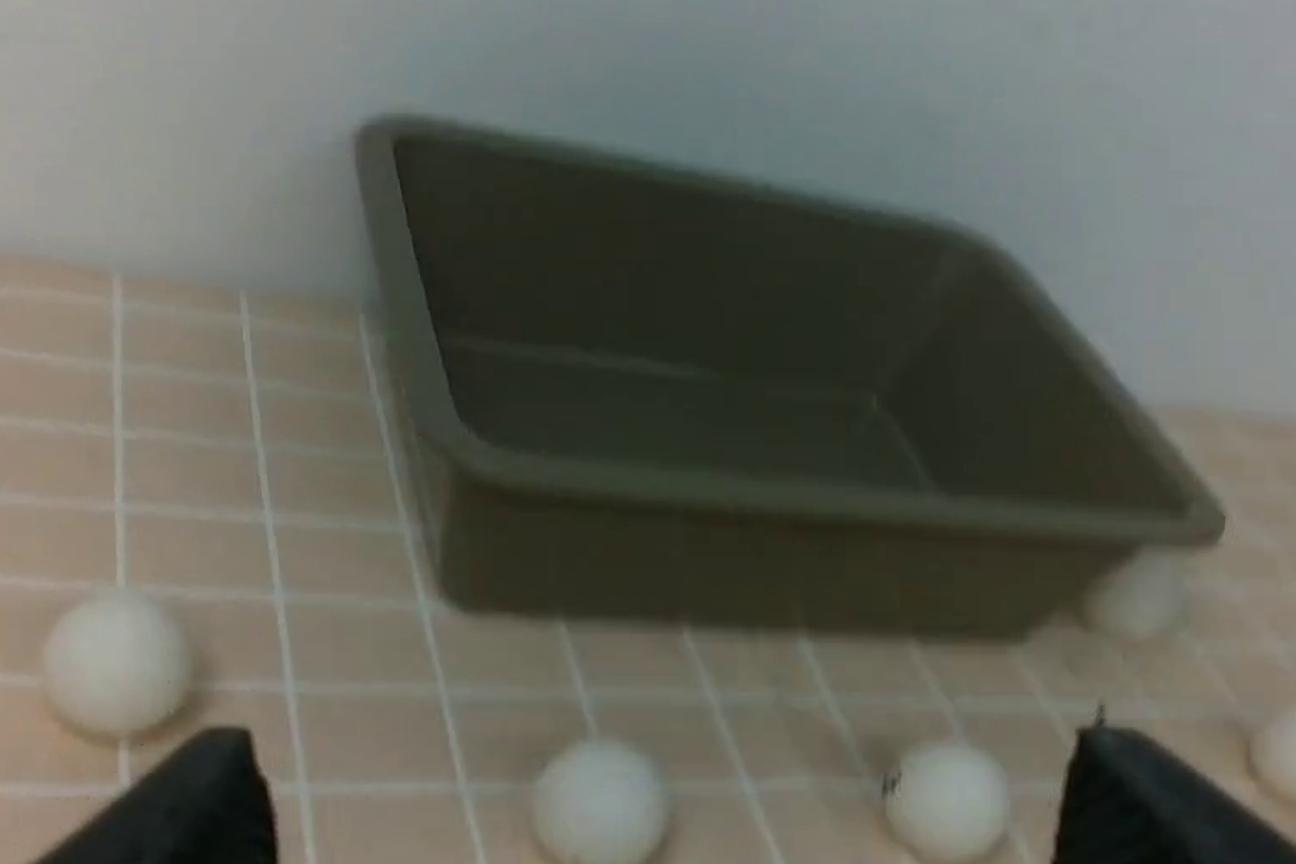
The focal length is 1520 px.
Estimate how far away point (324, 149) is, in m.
0.600
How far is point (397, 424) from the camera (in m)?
0.587
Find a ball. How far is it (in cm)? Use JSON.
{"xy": [115, 648], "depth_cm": 40.5}
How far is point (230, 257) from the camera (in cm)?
62.0
